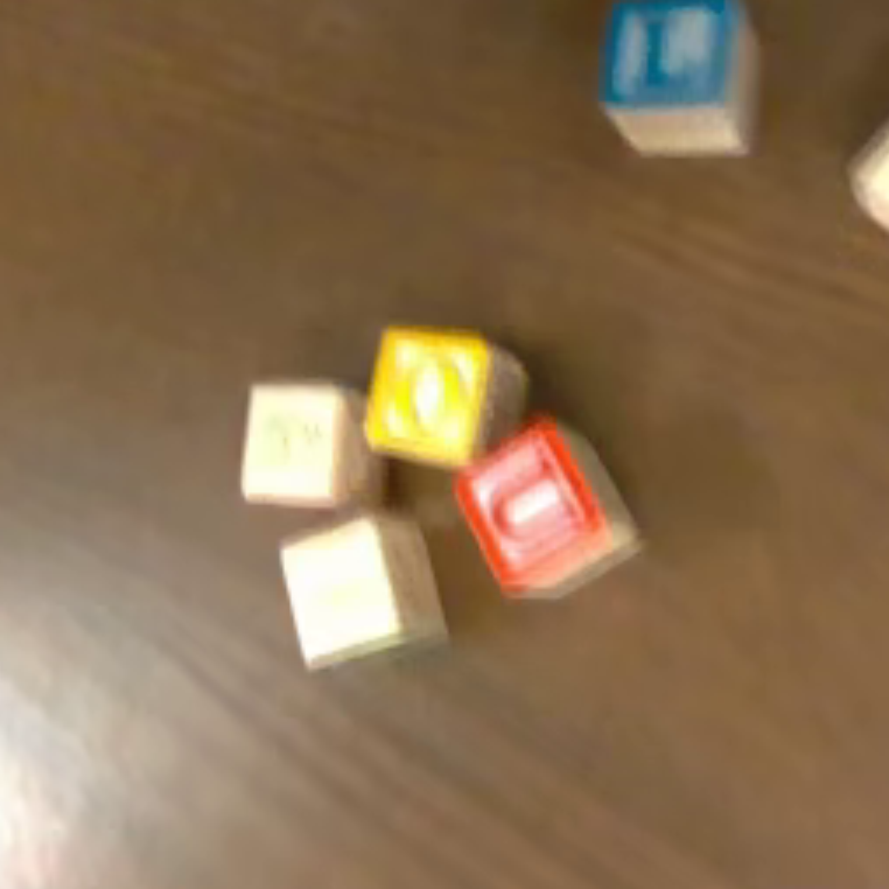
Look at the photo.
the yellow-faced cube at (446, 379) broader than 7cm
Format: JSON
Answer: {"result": false}
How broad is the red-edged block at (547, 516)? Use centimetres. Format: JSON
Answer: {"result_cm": 3.4}
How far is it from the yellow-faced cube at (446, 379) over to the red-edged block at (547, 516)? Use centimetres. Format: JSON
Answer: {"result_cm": 4.5}
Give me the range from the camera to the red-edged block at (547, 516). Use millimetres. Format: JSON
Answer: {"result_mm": 276}
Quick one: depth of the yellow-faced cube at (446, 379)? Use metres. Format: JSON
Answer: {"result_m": 0.297}
